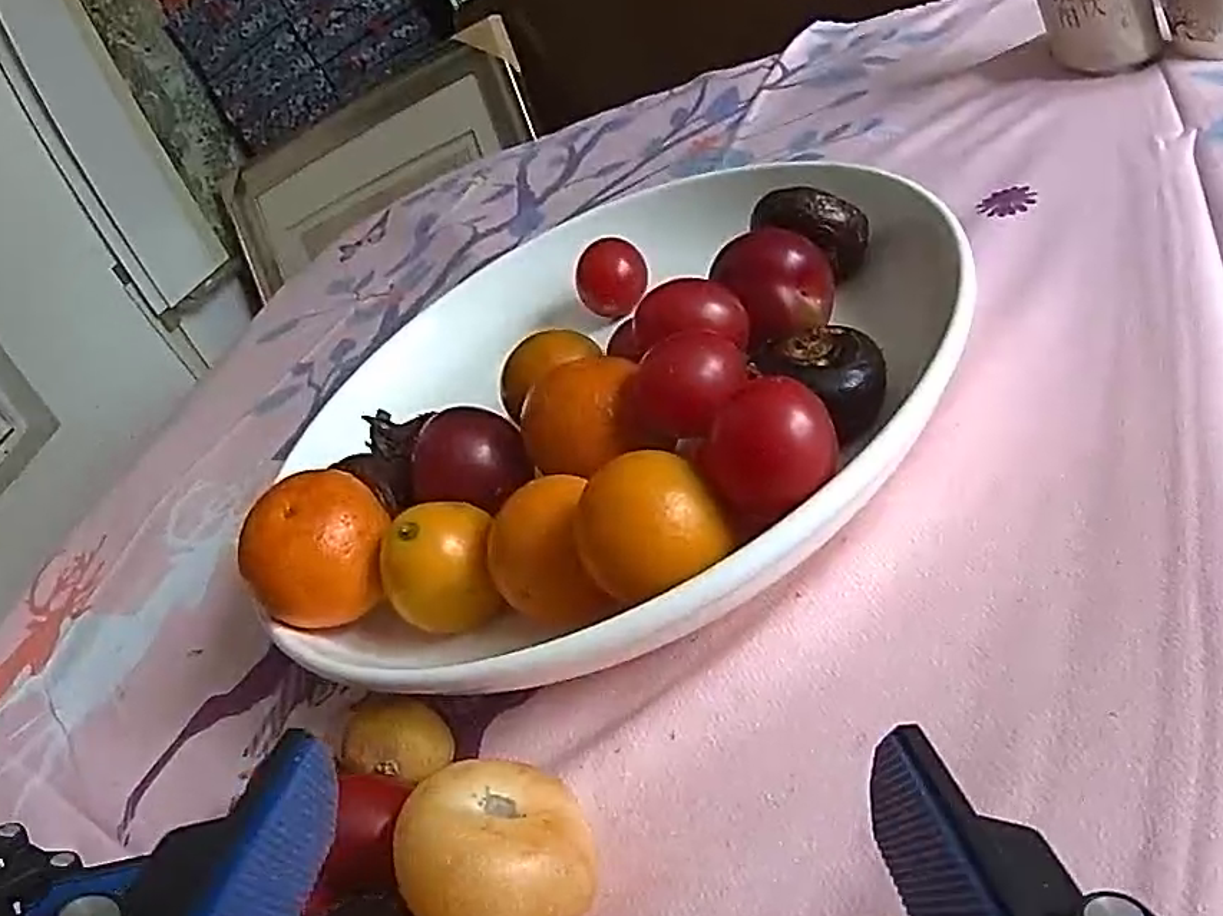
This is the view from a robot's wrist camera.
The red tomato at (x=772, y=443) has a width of 0.030 m.
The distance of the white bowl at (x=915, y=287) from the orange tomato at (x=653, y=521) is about 0.127 m.
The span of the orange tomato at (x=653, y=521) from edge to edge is 0.032 m.
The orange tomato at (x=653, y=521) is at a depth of 0.188 m.
